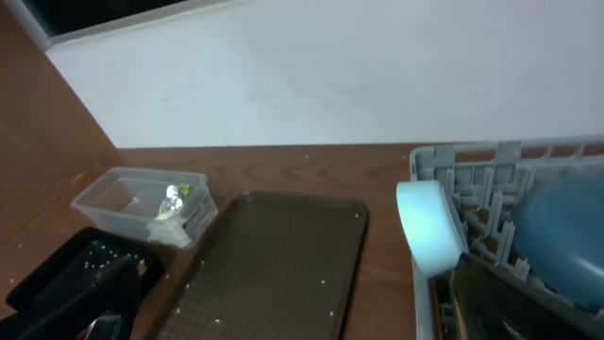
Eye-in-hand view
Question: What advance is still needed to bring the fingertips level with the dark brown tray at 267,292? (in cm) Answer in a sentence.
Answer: The dark brown tray at 267,292 lies ahead of the gripper tips, along the gripper axis, by 29.4 centimeters.

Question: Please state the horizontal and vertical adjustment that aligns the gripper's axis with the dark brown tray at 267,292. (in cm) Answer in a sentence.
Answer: The sideways and vertical offset from the gripper's axis to the dark brown tray at 267,292 is 5.3 centimeters to the left and 31.5 centimeters down.

